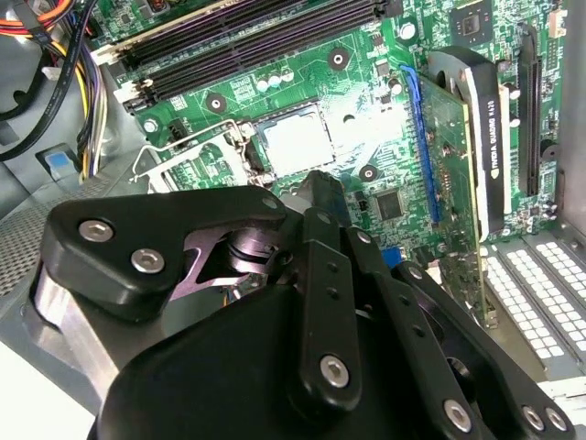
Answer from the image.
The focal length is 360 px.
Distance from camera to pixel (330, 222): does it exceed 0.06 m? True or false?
true
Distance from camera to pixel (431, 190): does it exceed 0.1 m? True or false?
true
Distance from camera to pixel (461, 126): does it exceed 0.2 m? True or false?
false
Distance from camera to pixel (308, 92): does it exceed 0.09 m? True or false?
true
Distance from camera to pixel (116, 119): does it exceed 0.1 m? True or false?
true
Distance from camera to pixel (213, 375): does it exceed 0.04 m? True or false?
true
